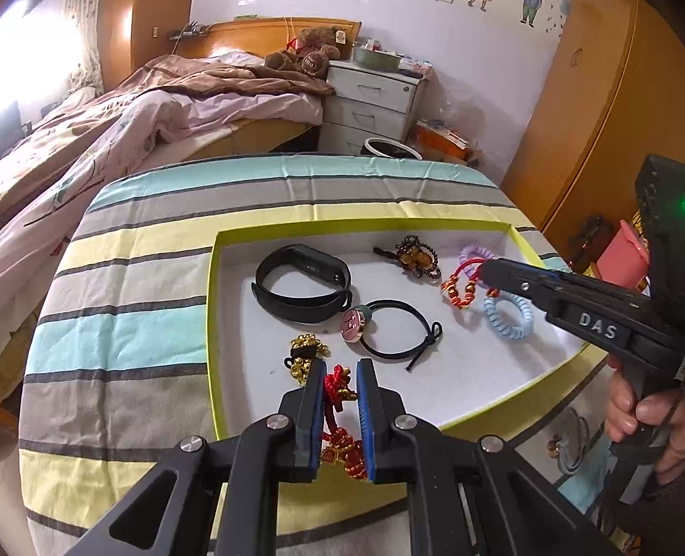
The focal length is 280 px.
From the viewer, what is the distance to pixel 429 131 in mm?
1247

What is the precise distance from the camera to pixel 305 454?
63 millimetres

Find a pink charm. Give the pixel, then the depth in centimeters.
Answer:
[353,326], 16.5 centimeters

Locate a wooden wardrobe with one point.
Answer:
[599,125]

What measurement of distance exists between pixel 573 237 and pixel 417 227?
93.5 centimetres

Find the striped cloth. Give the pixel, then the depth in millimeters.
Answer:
[130, 322], 152 millimeters

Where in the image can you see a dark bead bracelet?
[413, 253]

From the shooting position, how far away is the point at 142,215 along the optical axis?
0.743 ft

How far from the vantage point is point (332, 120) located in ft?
3.827

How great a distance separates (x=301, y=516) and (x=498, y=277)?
0.609 ft

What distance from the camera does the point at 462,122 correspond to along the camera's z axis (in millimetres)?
1314

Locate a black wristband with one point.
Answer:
[300, 294]

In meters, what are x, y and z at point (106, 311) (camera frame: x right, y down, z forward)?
(-0.171, 0.021, 0.150)

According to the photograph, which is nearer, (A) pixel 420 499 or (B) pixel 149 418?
(A) pixel 420 499

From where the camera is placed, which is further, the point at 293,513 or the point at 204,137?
the point at 204,137

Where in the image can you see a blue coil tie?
(507, 317)

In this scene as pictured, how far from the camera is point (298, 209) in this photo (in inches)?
10.30

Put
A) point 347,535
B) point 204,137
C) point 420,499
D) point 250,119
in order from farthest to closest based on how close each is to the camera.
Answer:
point 250,119 > point 204,137 > point 347,535 > point 420,499

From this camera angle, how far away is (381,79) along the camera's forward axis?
959 millimetres

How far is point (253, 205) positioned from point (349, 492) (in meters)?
0.246

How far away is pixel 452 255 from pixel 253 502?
248mm

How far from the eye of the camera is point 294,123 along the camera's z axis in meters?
1.020

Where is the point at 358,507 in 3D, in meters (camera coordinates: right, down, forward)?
(0.008, 0.116, 0.108)
